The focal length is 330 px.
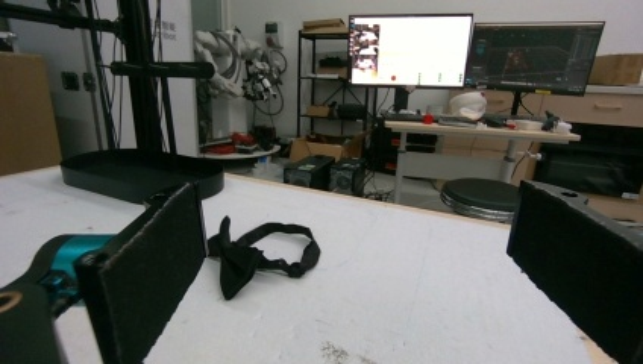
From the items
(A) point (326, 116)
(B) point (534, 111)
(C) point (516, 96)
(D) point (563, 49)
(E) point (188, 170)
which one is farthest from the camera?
(A) point (326, 116)

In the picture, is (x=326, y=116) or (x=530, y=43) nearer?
(x=530, y=43)

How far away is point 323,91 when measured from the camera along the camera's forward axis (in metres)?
3.58

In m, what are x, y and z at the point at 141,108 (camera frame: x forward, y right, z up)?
(1.411, -0.772, 0.313)

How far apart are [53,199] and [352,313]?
0.46 metres

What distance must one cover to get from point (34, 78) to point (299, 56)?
7.162ft

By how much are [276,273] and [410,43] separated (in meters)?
1.69

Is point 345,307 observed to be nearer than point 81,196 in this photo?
Yes

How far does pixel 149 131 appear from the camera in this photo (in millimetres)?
1437

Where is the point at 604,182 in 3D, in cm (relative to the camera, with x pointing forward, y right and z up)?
(217.9, 188.7, -1.0)

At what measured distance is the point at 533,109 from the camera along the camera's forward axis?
2.18m

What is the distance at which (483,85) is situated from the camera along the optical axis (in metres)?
1.74

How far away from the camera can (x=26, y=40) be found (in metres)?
2.05

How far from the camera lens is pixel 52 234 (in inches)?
14.46

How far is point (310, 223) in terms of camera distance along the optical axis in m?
0.42

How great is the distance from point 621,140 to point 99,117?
3.32 metres

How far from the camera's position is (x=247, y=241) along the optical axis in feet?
1.18

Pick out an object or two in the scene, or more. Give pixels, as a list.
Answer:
- bow tie [252,258]
